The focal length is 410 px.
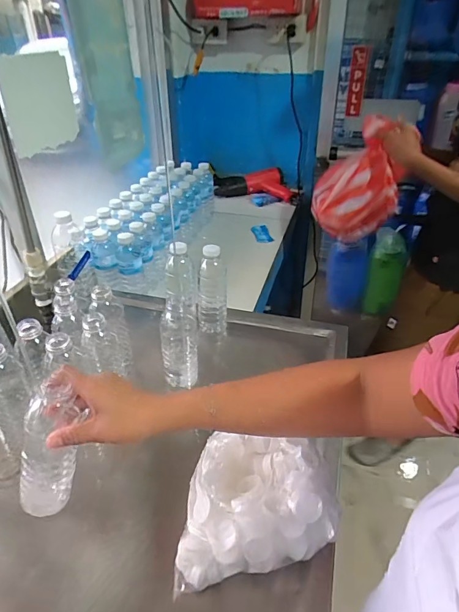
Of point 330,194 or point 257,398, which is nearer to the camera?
point 257,398

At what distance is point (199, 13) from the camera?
4.400 ft

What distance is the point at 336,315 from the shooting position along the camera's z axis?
2.399 meters

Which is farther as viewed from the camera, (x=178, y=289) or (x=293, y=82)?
(x=293, y=82)

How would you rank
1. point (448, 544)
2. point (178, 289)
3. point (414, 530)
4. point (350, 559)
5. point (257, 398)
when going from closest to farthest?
point (448, 544)
point (414, 530)
point (257, 398)
point (178, 289)
point (350, 559)

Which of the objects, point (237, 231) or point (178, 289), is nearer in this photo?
point (178, 289)

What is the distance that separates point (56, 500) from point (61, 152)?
0.738 meters

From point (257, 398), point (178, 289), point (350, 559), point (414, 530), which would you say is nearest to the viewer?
point (414, 530)

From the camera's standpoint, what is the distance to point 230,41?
1378mm

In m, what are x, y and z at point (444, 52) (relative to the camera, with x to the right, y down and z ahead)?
(1.043, -1.230, 1.991)

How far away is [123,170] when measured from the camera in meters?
1.187

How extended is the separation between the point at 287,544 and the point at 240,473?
91 millimetres

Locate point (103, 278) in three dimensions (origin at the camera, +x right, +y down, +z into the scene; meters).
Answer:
(-0.279, -0.062, 0.910)

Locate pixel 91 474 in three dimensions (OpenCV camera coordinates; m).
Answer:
(-0.196, 0.239, 0.582)

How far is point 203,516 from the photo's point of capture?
0.445m

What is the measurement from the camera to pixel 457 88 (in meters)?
2.116

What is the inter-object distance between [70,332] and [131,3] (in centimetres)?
112.7

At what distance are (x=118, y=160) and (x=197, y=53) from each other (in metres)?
0.550

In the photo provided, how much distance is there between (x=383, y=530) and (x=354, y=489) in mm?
148

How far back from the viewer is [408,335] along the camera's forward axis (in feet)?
4.004

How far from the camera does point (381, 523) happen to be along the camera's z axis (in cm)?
129.7

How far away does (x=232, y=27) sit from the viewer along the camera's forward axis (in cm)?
132.2

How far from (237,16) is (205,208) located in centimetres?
60.5
